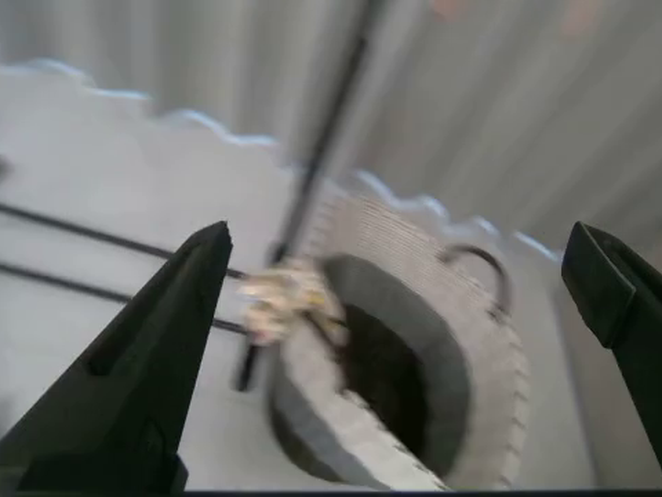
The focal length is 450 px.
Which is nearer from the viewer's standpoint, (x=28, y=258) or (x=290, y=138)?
(x=28, y=258)

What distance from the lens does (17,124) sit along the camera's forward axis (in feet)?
4.04

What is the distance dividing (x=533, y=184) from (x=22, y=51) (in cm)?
153.7

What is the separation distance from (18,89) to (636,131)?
1711mm

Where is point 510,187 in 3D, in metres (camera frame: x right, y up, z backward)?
(0.572, 0.195, -1.372)

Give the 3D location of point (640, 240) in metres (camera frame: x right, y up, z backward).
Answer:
(0.939, 0.023, -1.270)

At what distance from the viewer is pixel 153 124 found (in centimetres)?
136.8

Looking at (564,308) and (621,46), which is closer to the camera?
(621,46)

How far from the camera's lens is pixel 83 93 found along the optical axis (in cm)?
135.1

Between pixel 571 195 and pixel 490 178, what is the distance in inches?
10.74

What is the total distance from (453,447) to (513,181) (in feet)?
2.89

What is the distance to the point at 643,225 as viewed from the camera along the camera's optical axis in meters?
1.39

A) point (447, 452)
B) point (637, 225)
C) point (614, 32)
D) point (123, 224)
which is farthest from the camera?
point (637, 225)

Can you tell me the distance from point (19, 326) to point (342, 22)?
97.6 centimetres

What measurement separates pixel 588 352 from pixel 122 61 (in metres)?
1.62

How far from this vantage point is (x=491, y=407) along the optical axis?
732 millimetres

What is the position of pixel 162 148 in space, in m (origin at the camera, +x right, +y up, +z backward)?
(-0.488, 0.291, -1.329)

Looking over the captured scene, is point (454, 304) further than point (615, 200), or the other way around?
point (615, 200)

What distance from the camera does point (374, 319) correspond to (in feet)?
3.38

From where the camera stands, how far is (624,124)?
113.1 cm

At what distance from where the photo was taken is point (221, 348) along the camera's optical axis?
105.2 centimetres

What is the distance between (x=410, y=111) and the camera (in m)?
1.23

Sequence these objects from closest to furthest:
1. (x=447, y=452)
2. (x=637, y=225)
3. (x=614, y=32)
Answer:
(x=447, y=452)
(x=614, y=32)
(x=637, y=225)
